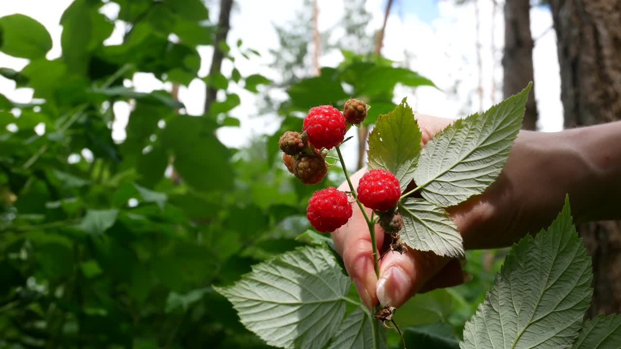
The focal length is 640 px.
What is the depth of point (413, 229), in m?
0.225
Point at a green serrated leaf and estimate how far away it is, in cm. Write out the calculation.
Position in the image: (292, 298)
Edges: (233, 307), (348, 291)
Size in the image = sqrt((348 - 233)**2 + (307 - 291)**2) = 116 px
Actual size ~ 4.4 cm
Depth = focal length * actual size / size in the image = 640 * 4.4 / 116 = 24.3 cm
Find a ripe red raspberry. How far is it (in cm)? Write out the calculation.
Position in the image: (328, 209)
Edges: (312, 224), (346, 194)
Size in the image = sqrt((346 - 312)**2 + (224 - 194)**2) = 45 px
Actual size ~ 1.6 cm
Depth = focal length * actual size / size in the image = 640 * 1.6 / 45 = 22.8 cm
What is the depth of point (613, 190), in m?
0.299
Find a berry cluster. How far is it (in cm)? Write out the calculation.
Position in the image: (317, 168)
Edges: (305, 117), (386, 228)
Size in the image = sqrt((386 - 305)**2 + (228 - 117)**2) = 137 px
Actual size ~ 4.7 cm
Depth = focal length * actual size / size in the image = 640 * 4.7 / 137 = 22.0 cm
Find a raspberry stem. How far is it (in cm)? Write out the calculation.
Position in the image: (363, 212)
Edges: (337, 145), (378, 277)
Size in the image = sqrt((378 - 337)**2 + (277 - 145)**2) = 138 px
Actual size ~ 4.8 cm
Depth = focal length * actual size / size in the image = 640 * 4.8 / 138 = 22.3 cm
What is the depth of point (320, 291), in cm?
24.4
